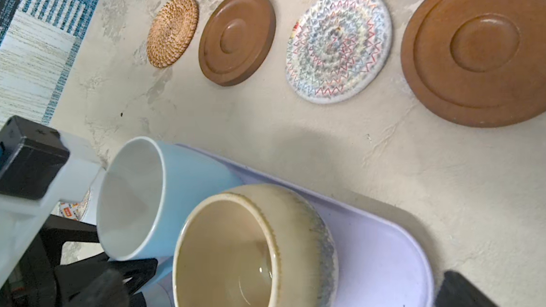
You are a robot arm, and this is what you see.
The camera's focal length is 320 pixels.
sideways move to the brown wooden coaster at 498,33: 14.8 cm to the right
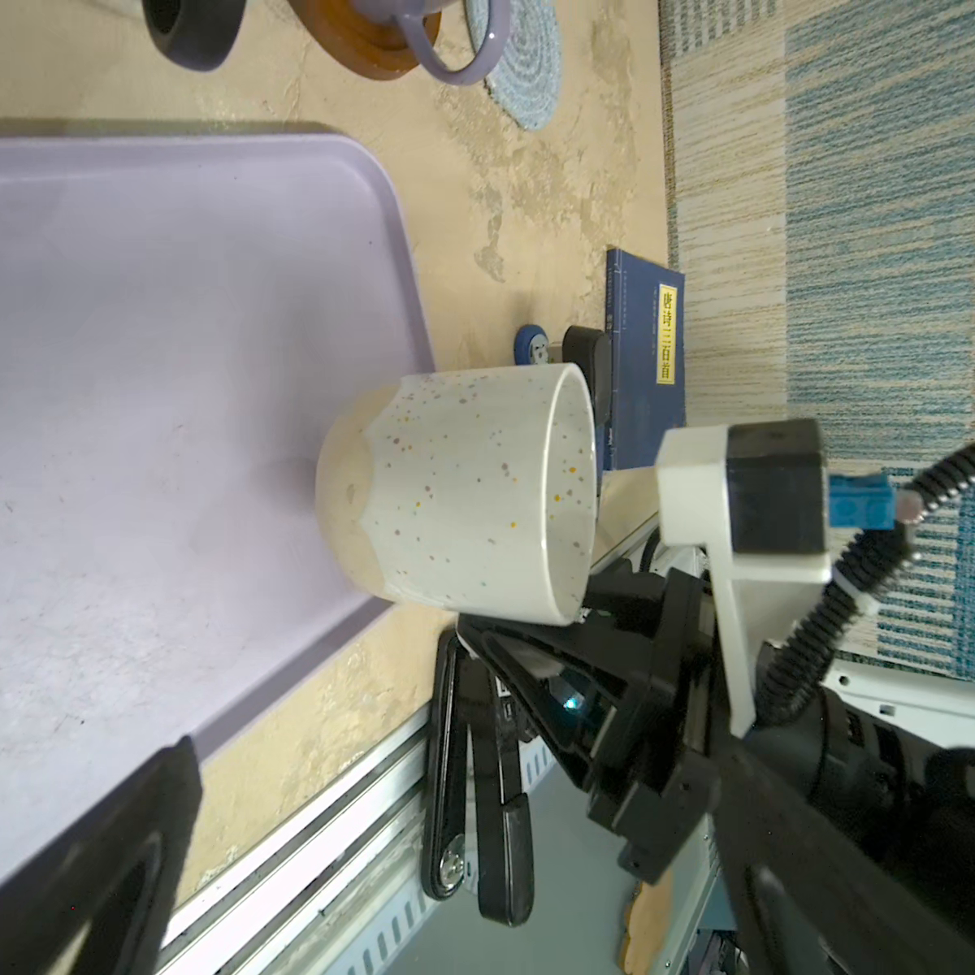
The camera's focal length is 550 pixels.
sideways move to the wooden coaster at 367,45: 4.5 cm to the left
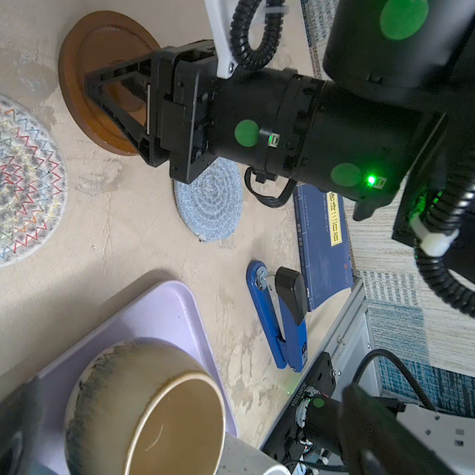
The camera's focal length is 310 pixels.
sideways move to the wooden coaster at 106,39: 6.9 cm to the left
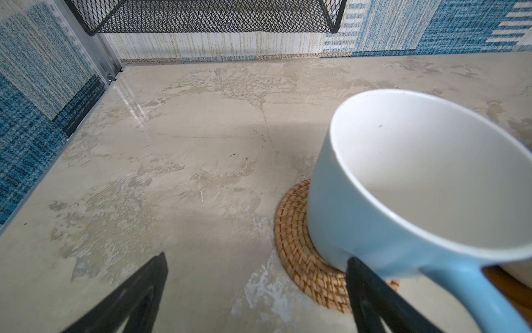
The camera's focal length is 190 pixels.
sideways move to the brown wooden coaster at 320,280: 4.8 cm to the right
